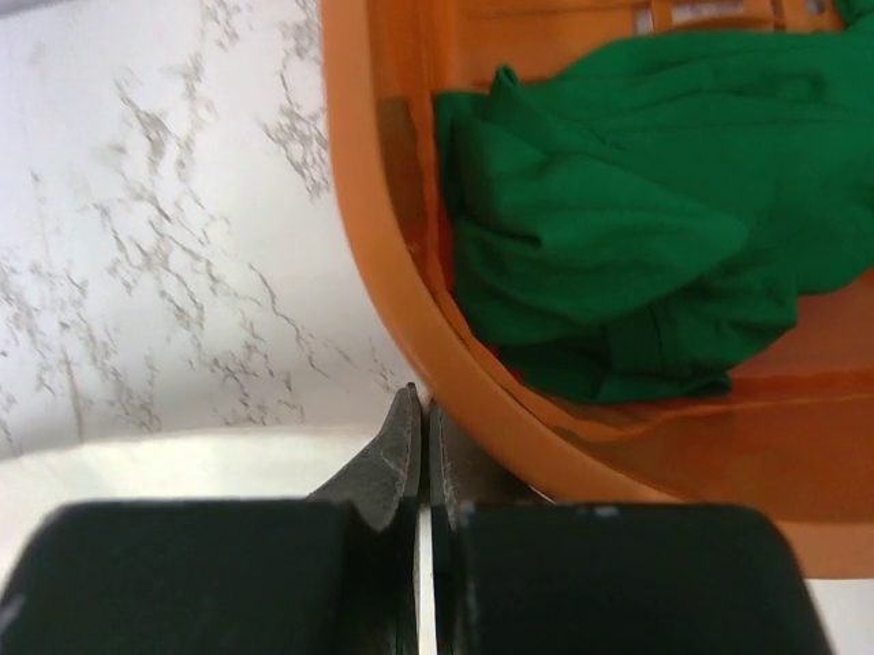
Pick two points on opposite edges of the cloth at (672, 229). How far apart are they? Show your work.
True span ≈ 14.5 cm
Endpoints: (651, 37), (690, 394)
Apparent span = sqrt((690 - 651)^2 + (394 - 37)^2) = 359 px
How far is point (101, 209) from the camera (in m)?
0.281
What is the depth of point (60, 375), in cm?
28.0
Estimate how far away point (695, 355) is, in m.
0.197
